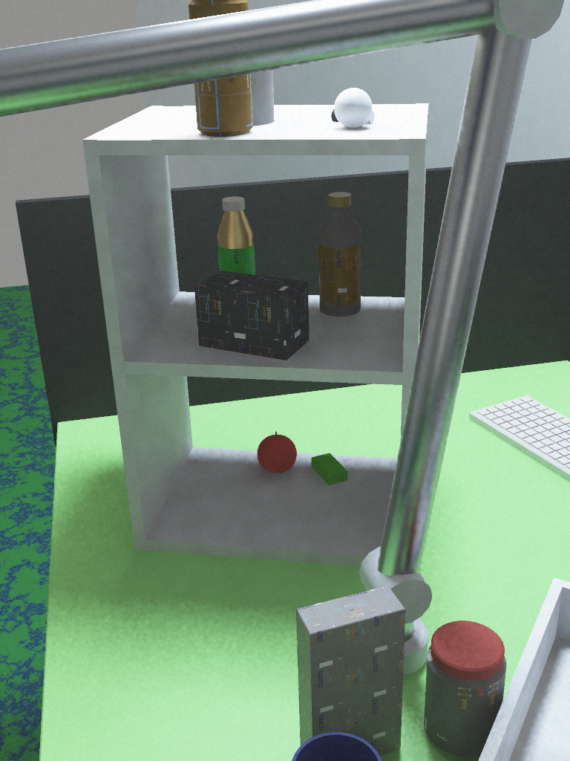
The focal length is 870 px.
Q1. Length of the straight line joining the ball at (x=352, y=108) and the box at (x=252, y=314)? I need it in inches. Leave out the unit.
A1. 10.5

Q2. Length of the straight line joining the bottle at (x=339, y=258) and pixel (x=46, y=482)? I need it in inches. Leave out the unit.
A2. 85.6

Q3. Length of the straight line joining pixel (x=303, y=550) and pixel (x=352, y=588)? I need it in inches. Leave out the unit.
A3. 3.4

Q4. Length of the straight line joining pixel (x=214, y=638) and pixel (x=349, y=270)? I need it in inches. Leave out the unit.
A4. 19.7

Q5. Length of the straight line joining pixel (x=528, y=537) and pixel (x=237, y=163)? I need it in inches. Leave out the unit.
A5. 153.3

Q6. Relative to the camera, is the bottle at (x=339, y=258) farther off than the ball at (x=352, y=108)?
A6. Yes.

Q7. distance camera the box at (x=252, y=314)
I need it in inches. Leave out the unit.
A7. 41.5

